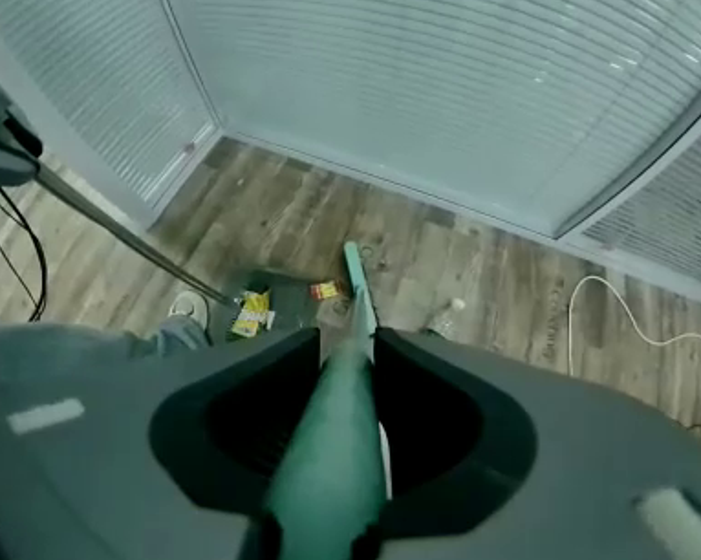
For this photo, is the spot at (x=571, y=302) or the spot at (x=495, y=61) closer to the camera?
The nearer one is the spot at (x=495, y=61).
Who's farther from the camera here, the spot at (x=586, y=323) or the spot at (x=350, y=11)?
The farther one is the spot at (x=586, y=323).
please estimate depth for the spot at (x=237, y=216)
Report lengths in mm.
Approximately 801 millimetres.
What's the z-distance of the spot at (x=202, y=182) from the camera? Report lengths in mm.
That's 833 millimetres.
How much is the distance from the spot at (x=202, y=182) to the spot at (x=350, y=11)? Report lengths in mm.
Close to 722 millimetres.
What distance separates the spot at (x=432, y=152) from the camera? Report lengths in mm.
The spot at (x=432, y=152) sits about 653 millimetres away.
